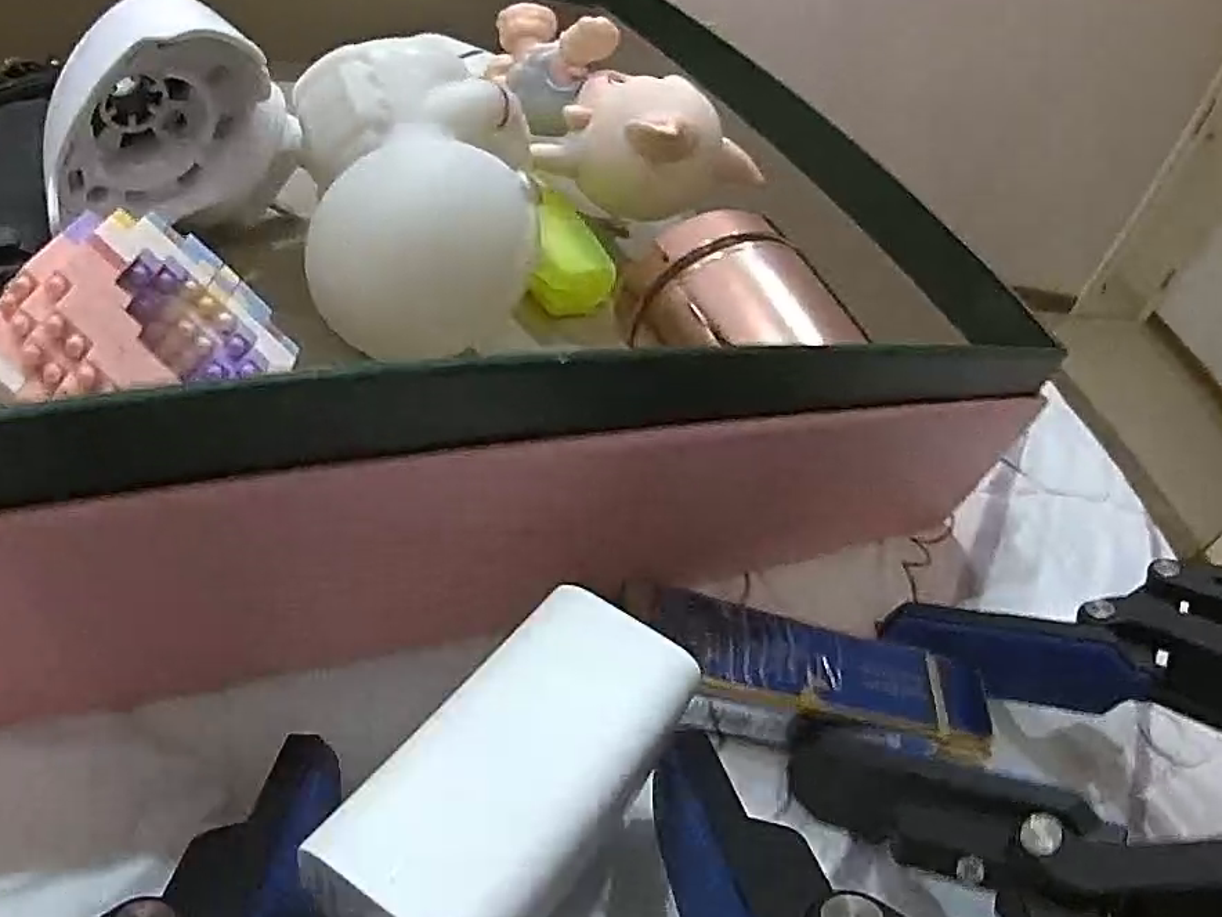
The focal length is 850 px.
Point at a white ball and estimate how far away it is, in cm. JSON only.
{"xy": [420, 255], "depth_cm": 14.4}
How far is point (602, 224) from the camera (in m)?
0.206
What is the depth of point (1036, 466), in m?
0.231
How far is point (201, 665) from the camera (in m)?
0.114
